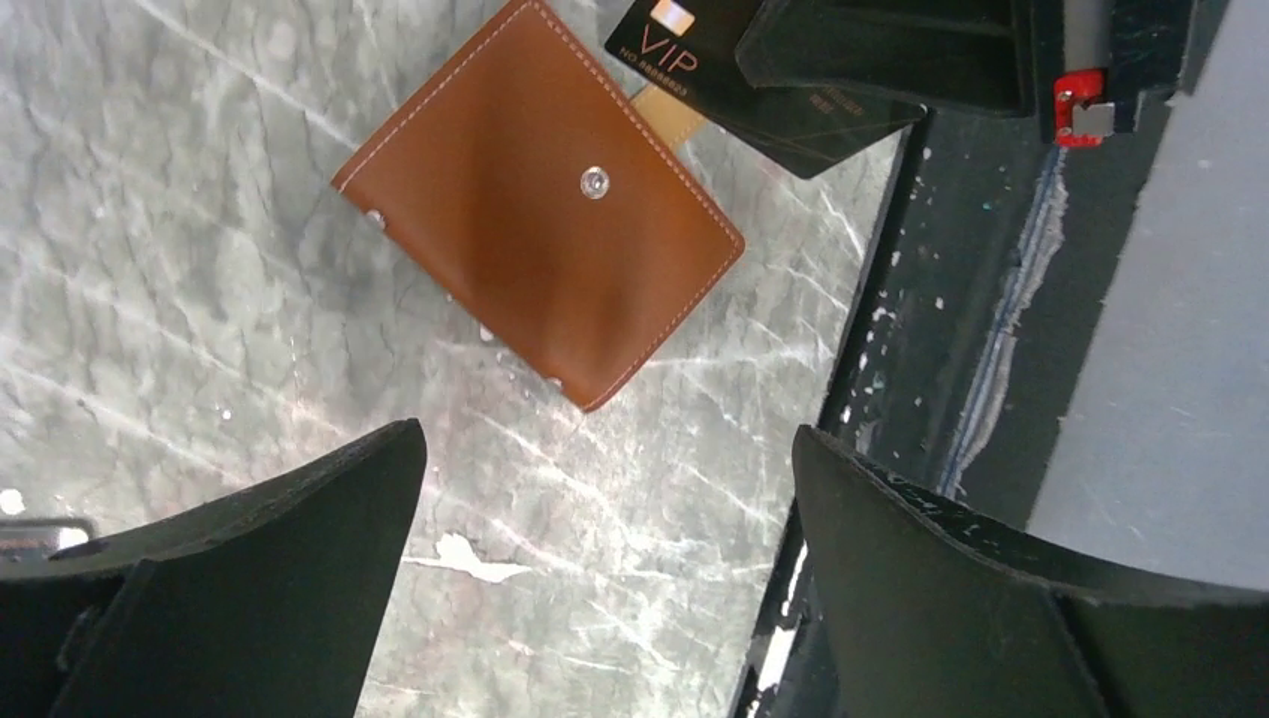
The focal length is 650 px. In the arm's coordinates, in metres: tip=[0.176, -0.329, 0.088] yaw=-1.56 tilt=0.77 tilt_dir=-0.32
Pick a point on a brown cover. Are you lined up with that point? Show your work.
Brown cover: pixel (579, 272)
Going straight down, the gripper lands at: (556, 385)
Gap right in the image ~ 0.007 m
Gap up in the image ~ 0.036 m
Image right, in the arm's axes = (cos(yaw), sin(yaw)) = (cos(-1.56), sin(-1.56)) = (0.011, -1.000)
Image up, in the arm's axes = (-sin(yaw), cos(yaw)) = (1.000, 0.011)
Move = gap right * image right + gap up * image up = 0.007 * (0.011, -1.000) + 0.036 * (1.000, 0.011) = (0.036, -0.007) m
New position = tip + move = (0.176, -0.329) + (0.036, -0.007) = (0.212, -0.336) m
Length of the move = sqrt(0.036**2 + (-0.007)**2) = 0.037 m
Lined up (within 0.02 m)? 0.037 >= 0.02, so no
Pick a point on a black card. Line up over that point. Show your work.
Black card: pixel (808, 126)
Going straight down, the gripper lands at: (556, 385)
Gap right in the image ~ 0.078 m
Gap up in the image ~ 0.082 m
Image right, in the arm's axes = (cos(yaw), sin(yaw)) = (cos(-1.56), sin(-1.56)) = (0.011, -1.000)
Image up, in the arm's axes = (-sin(yaw), cos(yaw)) = (1.000, 0.011)
Move = gap right * image right + gap up * image up = 0.078 * (0.011, -1.000) + 0.082 * (1.000, 0.011) = (0.083, -0.077) m
New position = tip + move = (0.176, -0.329) + (0.083, -0.077) = (0.259, -0.406) m
Length of the move = sqrt(0.083**2 + (-0.077)**2) = 0.113 m
Already lined up (within 0.02 m)? 0.113 >= 0.02, so no
